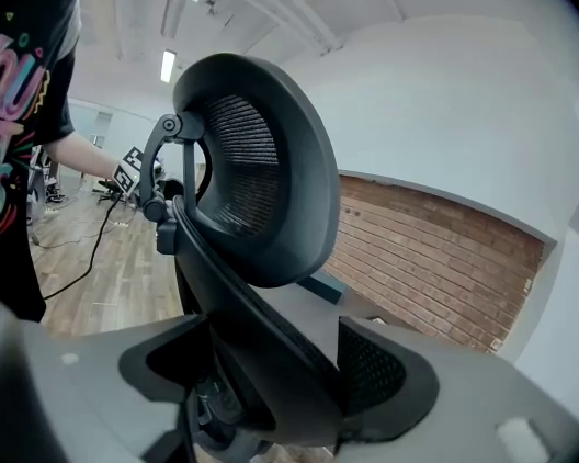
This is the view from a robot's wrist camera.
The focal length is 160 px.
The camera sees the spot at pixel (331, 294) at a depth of 69.8 centimeters.
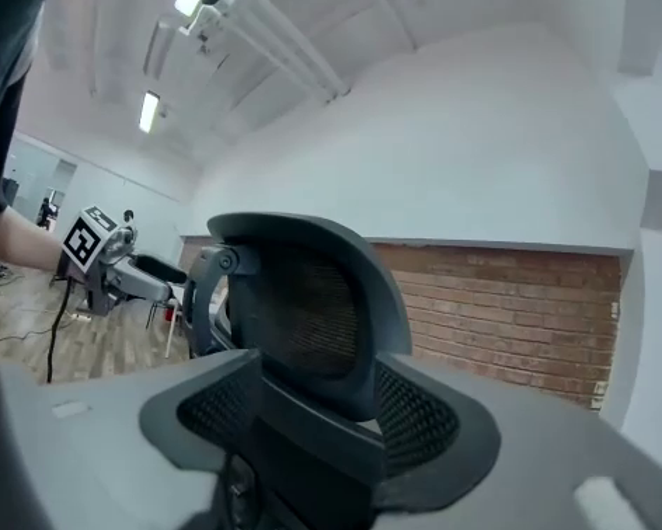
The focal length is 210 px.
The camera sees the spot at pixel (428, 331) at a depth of 92.3 centimeters.
